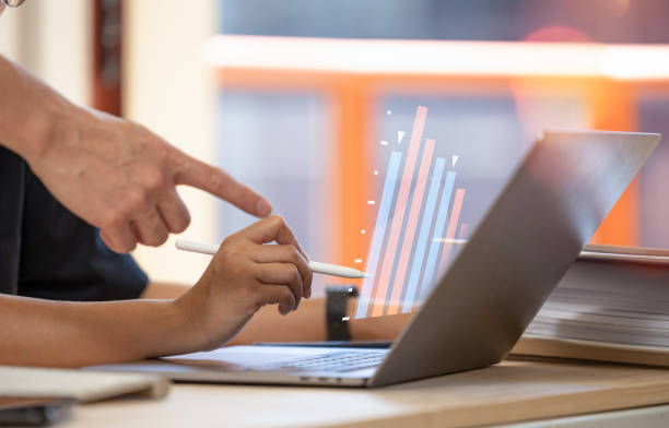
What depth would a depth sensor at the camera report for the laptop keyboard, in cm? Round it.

Close to 99 centimetres.

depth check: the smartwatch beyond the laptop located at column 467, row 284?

Yes

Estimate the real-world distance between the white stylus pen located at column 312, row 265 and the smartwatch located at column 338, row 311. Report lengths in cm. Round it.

Around 22 centimetres, point to point.

